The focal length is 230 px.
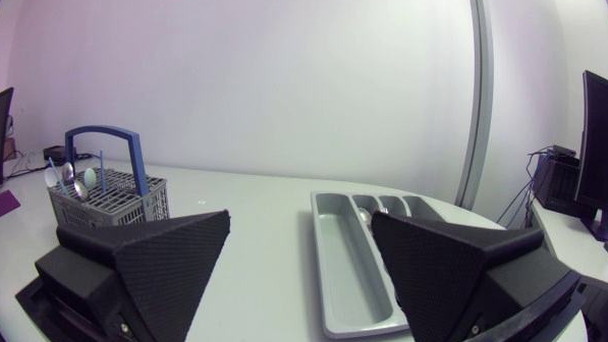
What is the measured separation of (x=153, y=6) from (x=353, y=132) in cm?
97.0

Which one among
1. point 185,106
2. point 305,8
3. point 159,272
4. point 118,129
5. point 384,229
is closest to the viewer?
point 159,272

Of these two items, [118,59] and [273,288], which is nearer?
[273,288]

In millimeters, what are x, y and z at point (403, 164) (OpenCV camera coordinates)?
(379, -22, 825)

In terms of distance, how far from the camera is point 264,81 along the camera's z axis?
733mm

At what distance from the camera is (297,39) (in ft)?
2.277

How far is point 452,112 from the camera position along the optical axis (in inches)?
30.27

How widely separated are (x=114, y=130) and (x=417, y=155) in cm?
90.8

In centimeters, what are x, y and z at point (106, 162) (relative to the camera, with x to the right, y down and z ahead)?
(-85.9, -2.1, 73.6)

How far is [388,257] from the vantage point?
0.282ft

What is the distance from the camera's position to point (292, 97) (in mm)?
751

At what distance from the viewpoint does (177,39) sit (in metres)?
0.668

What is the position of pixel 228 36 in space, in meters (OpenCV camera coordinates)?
(-0.265, -0.468, 0.680)

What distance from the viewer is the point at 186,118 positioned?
75.7 centimetres

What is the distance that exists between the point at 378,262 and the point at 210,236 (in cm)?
28.4

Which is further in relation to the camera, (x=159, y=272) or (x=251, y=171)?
(x=251, y=171)

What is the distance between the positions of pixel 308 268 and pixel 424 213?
0.315 m

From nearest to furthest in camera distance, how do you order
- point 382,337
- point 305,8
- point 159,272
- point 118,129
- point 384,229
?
1. point 159,272
2. point 384,229
3. point 382,337
4. point 118,129
5. point 305,8

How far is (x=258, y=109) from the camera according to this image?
76.0 cm

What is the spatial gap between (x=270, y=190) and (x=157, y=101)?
0.569 m

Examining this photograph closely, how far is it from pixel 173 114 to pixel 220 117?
0.196 metres

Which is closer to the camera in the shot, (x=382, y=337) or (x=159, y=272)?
(x=159, y=272)

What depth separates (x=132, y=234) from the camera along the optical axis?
4.6cm
